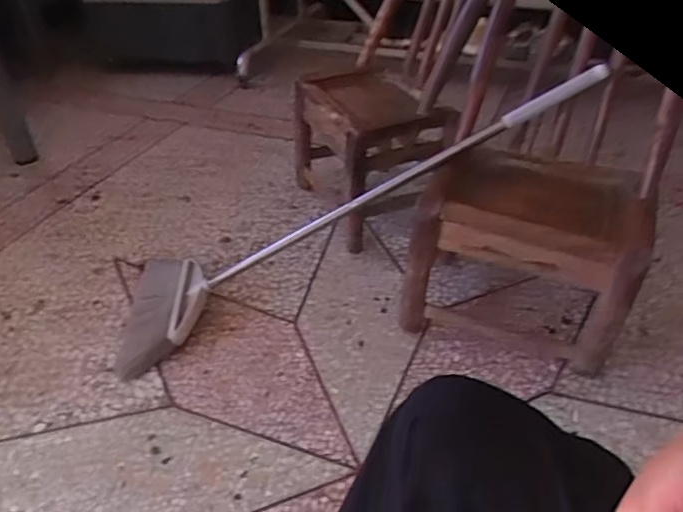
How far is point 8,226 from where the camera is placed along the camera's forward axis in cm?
154.1

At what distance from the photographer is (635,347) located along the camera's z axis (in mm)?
1140

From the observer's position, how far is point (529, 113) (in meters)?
1.076

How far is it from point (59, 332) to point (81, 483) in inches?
14.88

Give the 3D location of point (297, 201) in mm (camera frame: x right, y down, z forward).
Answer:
(-114, -141, 1551)

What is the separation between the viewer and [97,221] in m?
1.539

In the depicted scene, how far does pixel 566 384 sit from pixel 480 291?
28.5cm

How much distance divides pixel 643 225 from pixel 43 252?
1.307 metres

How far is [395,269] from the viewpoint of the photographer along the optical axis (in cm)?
133.8

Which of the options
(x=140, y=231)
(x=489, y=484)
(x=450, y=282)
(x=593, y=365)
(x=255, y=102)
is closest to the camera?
(x=489, y=484)

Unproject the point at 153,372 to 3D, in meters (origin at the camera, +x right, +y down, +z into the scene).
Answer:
(-0.357, 0.221, 1.135)

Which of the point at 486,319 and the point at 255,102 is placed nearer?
the point at 486,319

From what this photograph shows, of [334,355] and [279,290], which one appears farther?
[279,290]

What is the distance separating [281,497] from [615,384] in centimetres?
62.9

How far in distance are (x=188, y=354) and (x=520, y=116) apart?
2.512 feet

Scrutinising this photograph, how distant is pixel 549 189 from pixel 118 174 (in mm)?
1226

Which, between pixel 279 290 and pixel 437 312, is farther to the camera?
pixel 279 290

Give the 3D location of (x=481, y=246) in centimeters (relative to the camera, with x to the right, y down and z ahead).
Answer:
(23.9, -1.6, 102.1)

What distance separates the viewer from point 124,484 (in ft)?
3.109

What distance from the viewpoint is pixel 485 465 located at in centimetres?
49.4

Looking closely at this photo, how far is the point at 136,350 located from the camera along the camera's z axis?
117.0cm

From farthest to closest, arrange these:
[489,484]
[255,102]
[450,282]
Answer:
[255,102], [450,282], [489,484]

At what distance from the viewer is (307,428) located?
3.357ft
